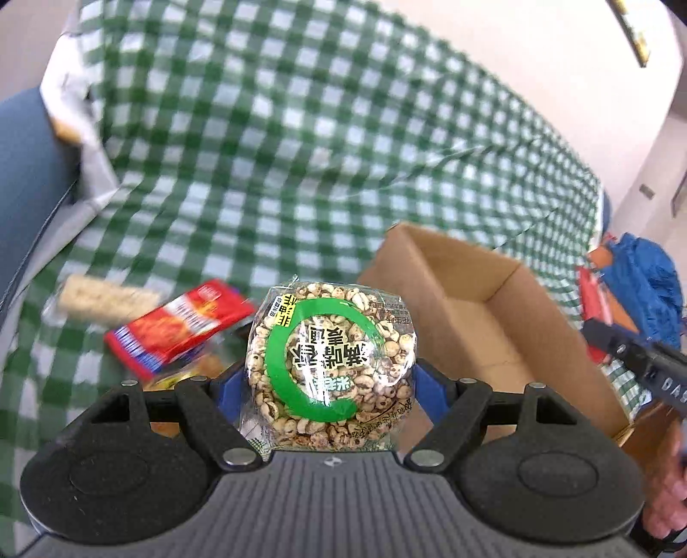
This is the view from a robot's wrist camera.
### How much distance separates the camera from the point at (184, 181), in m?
0.464

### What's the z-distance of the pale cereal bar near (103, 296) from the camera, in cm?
24.8

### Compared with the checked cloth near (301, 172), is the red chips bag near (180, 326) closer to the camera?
Yes

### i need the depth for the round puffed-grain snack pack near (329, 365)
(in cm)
12.4

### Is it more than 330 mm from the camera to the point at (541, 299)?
Yes

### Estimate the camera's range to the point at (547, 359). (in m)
0.410

